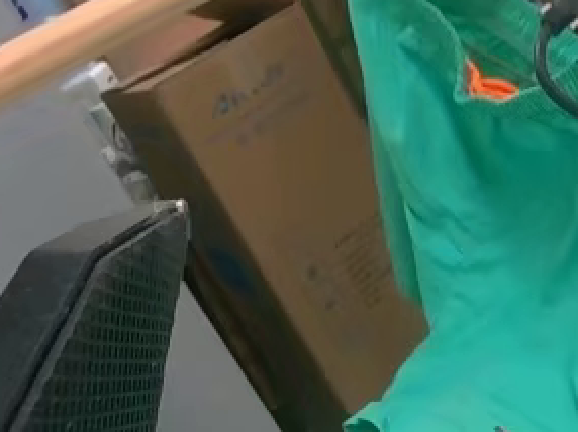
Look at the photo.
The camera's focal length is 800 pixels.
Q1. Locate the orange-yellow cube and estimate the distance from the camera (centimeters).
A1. I can't see the orange-yellow cube here.

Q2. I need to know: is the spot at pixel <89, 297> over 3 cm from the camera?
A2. yes

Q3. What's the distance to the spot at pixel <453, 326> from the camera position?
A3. 42.1 cm

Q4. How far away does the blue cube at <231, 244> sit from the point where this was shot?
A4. No blue cube in view, so I can't say.

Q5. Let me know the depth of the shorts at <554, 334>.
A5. 40.3 cm

